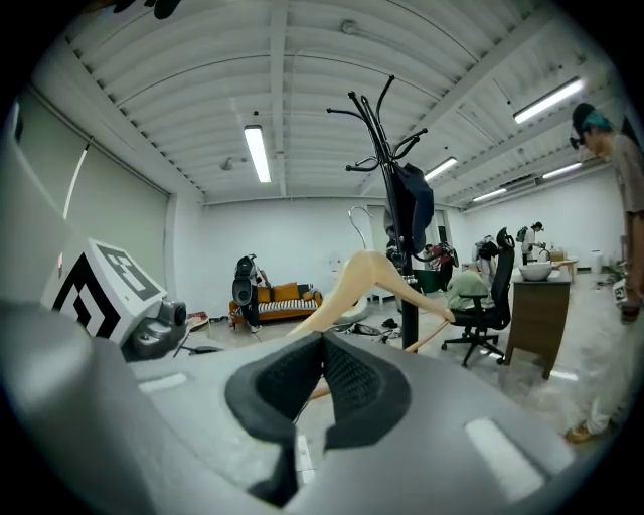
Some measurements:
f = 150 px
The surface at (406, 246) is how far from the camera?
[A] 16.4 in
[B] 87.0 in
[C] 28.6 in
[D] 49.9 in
A
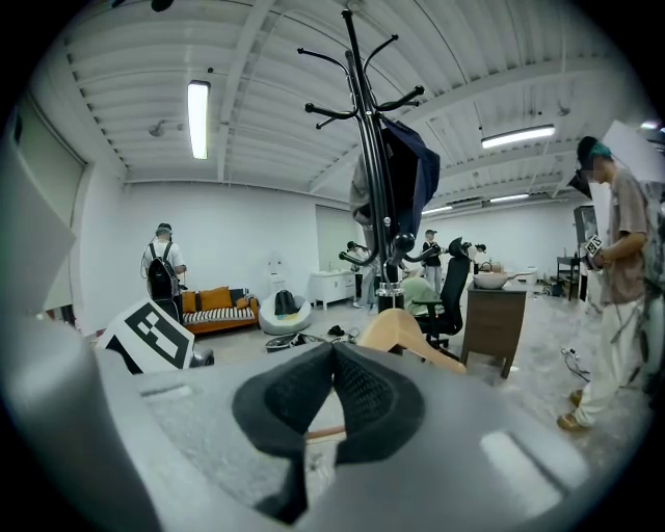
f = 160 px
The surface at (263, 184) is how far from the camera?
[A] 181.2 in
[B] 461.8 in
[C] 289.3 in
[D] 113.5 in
D
